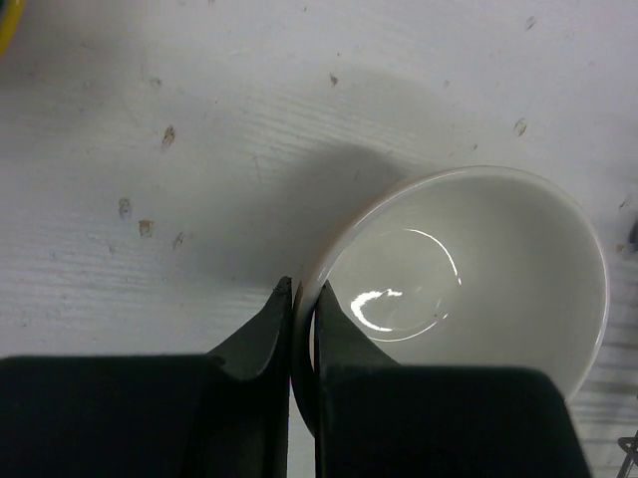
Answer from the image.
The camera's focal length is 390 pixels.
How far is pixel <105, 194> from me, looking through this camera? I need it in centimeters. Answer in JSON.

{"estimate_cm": 15.0}

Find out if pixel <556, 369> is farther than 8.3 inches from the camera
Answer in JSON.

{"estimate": false}

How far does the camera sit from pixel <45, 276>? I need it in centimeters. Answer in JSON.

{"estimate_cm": 15.2}

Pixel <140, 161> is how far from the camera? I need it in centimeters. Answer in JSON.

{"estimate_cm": 15.0}

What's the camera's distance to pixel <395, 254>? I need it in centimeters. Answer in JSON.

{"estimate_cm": 17.7}

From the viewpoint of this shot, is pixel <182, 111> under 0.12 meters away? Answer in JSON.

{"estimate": false}

